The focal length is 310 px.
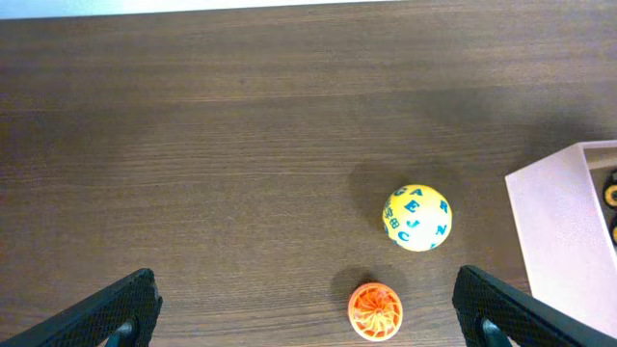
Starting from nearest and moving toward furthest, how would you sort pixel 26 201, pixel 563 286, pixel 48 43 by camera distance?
1. pixel 563 286
2. pixel 26 201
3. pixel 48 43

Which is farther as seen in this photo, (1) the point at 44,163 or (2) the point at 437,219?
(1) the point at 44,163

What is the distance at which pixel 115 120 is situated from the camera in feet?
1.28

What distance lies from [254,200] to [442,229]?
0.20 metres

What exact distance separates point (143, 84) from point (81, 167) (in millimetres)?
127

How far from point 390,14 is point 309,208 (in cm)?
29.6

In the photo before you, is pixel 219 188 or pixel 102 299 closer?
pixel 102 299

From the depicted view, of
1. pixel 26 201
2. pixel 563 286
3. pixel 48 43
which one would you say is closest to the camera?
pixel 563 286

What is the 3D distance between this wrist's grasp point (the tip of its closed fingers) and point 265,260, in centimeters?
25.6

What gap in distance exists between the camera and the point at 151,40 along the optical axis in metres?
0.43

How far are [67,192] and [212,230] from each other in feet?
0.59

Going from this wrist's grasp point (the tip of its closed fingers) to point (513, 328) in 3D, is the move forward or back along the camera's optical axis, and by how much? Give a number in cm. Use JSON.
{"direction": "back", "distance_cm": 2.6}

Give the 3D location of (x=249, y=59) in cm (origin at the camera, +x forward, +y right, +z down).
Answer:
(41.6, -8.2, -15.3)

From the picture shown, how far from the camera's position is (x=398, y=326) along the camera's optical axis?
0.975ft

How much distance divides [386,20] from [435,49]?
0.08m

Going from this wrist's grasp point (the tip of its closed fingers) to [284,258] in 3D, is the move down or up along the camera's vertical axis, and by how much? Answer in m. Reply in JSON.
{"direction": "down", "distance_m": 0.058}

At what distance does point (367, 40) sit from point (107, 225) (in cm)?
39.7

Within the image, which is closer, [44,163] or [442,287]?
[442,287]

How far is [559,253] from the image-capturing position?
0.946 feet

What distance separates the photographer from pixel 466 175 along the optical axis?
36.6 cm

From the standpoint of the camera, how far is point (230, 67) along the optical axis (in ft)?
1.35

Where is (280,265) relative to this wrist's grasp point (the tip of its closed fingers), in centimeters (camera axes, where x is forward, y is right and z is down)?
(24.2, -3.3, 6.5)

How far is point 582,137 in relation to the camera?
37.9 cm

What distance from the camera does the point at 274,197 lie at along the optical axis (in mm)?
360

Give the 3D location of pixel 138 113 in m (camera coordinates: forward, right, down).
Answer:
(0.393, -0.219, -0.077)

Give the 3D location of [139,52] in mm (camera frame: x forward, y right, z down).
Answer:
(421, -233, -165)

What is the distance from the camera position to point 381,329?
29.4 centimetres
